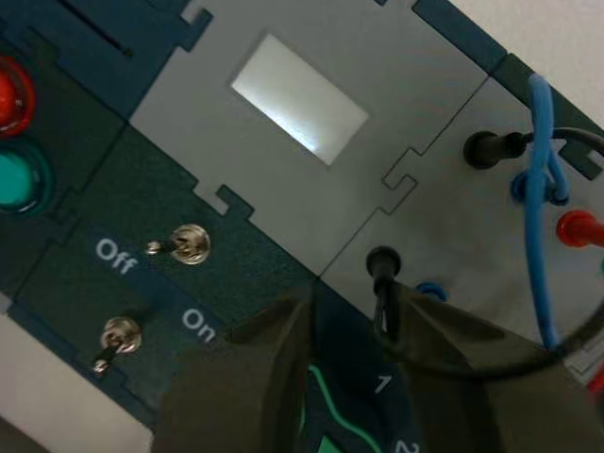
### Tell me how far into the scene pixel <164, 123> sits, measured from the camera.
16.3cm.

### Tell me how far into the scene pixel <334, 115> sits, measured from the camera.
15.2cm.

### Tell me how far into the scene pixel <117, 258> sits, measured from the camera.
17.6cm.

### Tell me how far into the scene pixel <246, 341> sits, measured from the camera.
9.1cm.

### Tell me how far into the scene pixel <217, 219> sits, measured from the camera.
16.6cm.

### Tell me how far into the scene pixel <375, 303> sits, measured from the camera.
15.9cm.

